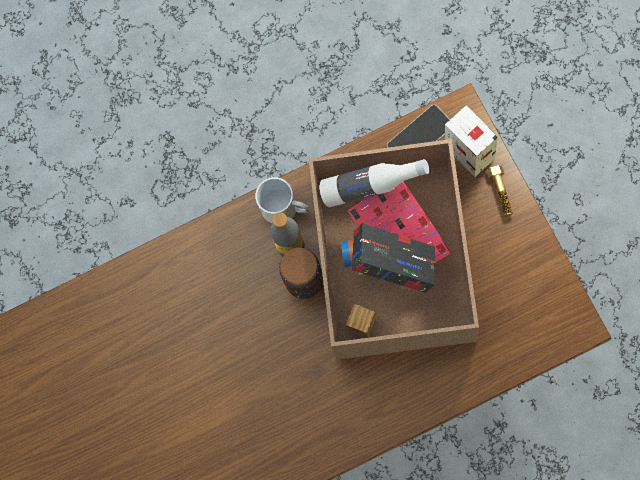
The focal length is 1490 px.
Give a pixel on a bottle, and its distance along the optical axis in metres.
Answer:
[285,233], 3.065 metres

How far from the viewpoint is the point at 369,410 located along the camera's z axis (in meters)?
3.140

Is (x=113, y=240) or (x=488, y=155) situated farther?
(x=113, y=240)

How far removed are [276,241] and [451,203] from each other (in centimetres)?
40.7

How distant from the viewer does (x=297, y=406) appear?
10.347ft

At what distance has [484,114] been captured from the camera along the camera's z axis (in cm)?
327.4

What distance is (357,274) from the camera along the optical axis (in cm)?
320.8

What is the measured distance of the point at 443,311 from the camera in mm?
3174

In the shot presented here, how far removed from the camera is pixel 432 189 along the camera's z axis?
324.0 centimetres

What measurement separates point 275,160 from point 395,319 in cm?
94.0

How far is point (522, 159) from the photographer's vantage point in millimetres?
3937

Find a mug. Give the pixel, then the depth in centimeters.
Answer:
(277, 199), 326.1 centimeters

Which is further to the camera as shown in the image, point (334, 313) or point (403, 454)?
point (403, 454)

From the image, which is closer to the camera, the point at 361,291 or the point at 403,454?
the point at 361,291

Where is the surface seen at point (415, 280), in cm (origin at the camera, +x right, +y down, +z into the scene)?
(19.3, 8.2, 301.2)

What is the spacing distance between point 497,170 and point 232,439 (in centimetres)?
80.8

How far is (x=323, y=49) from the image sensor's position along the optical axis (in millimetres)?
4054

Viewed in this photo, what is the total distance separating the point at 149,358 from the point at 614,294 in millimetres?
1294

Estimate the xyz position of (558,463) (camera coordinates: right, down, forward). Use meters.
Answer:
(0.600, 0.562, 3.742)
